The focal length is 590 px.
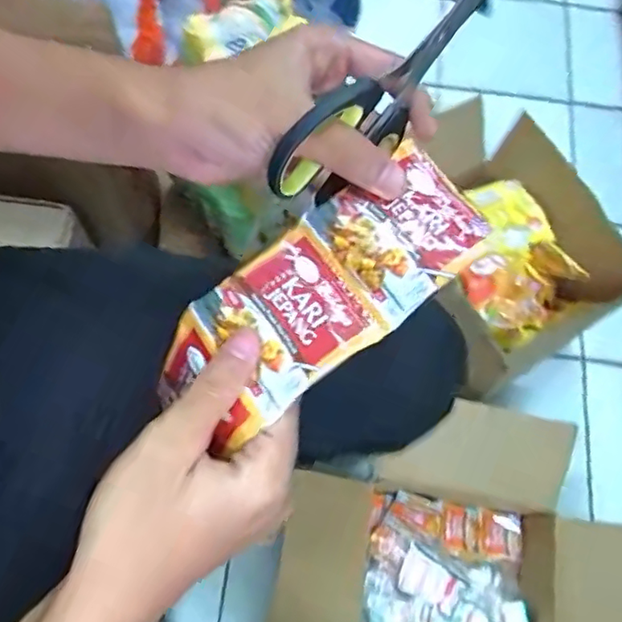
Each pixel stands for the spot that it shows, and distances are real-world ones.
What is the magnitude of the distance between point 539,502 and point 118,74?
2.666ft

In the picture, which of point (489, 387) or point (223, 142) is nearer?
point (223, 142)

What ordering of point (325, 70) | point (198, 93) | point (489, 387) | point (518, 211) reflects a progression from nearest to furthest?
point (198, 93)
point (325, 70)
point (489, 387)
point (518, 211)

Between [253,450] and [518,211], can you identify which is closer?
[253,450]

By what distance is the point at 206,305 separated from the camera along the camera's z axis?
290 mm

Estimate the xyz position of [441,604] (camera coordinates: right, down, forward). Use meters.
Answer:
(0.195, 0.437, 0.884)

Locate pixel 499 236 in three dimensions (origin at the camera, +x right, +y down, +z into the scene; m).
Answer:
(0.307, -0.121, 0.957)

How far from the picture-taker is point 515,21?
1.53m

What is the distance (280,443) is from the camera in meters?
0.27

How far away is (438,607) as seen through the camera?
2.894 ft

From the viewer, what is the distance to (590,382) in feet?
3.75

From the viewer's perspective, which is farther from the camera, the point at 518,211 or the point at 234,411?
the point at 518,211

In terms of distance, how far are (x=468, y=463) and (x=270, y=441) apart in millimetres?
690

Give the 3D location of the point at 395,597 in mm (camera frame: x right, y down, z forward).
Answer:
(128, 432, 896)

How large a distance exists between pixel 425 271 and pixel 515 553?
0.85m

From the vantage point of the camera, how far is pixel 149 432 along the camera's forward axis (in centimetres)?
25.2

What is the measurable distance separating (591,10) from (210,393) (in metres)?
1.61

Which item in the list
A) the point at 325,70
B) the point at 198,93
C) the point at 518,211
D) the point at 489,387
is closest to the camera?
the point at 198,93

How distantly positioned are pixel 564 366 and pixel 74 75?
106.2 cm

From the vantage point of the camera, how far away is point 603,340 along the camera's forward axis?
1116mm

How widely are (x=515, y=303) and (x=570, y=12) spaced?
100.0 centimetres

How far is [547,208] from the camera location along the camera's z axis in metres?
1.00

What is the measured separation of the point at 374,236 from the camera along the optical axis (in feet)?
0.92
